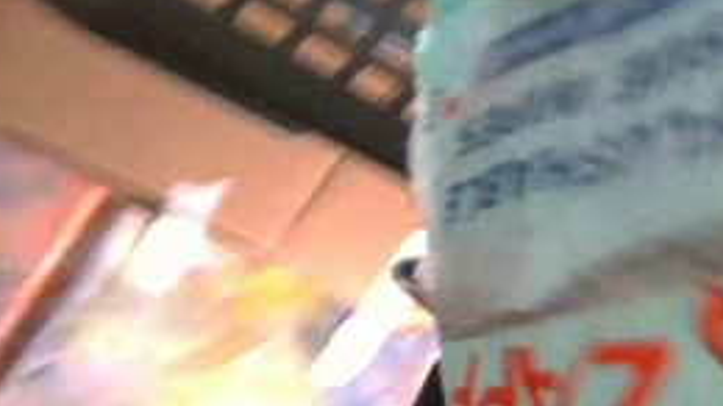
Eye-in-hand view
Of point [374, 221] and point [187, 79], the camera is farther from point [374, 221].
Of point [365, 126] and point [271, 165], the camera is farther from point [271, 165].
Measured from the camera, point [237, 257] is 1017 millimeters away.
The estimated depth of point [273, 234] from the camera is 1009 millimeters.
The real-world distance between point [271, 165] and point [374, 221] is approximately 132 millimeters.
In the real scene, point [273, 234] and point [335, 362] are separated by 186 millimeters, point to point.
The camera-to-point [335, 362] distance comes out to 1097 millimeters.
